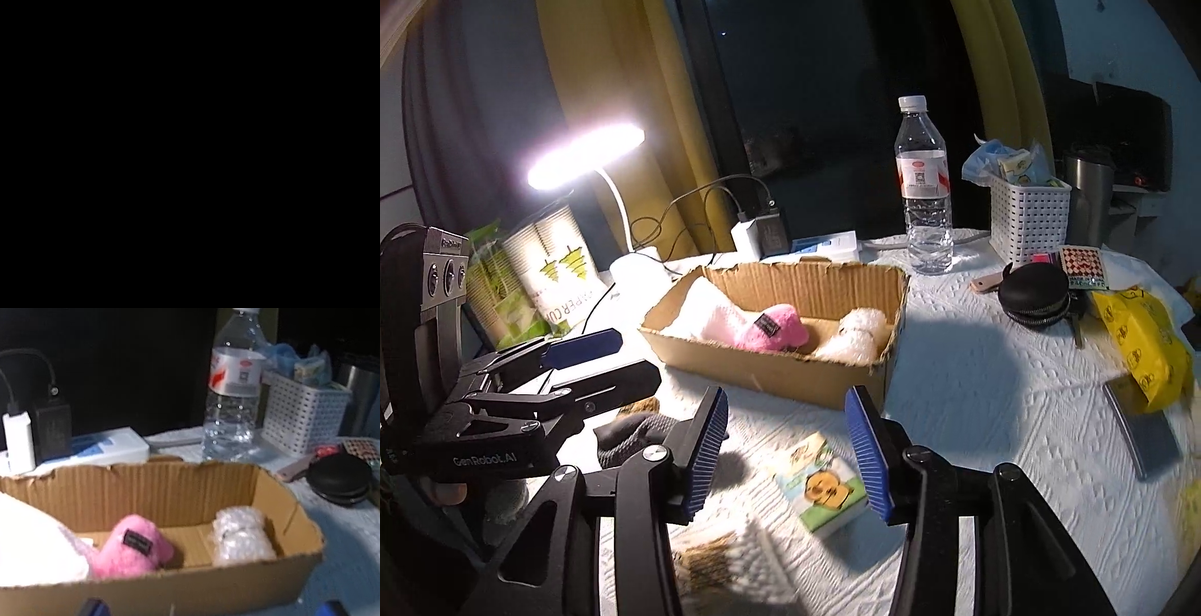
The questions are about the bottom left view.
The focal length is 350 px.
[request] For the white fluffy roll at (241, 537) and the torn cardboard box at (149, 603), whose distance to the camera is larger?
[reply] The white fluffy roll.
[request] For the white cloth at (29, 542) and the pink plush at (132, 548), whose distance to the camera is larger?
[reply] The pink plush.
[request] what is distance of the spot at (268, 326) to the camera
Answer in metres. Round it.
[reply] 1.07 metres.
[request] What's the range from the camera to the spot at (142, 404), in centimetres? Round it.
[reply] 103 centimetres.
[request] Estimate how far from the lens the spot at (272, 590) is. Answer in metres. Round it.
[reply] 0.24 metres.
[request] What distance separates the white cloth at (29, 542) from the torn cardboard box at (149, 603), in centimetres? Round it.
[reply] 9 centimetres.
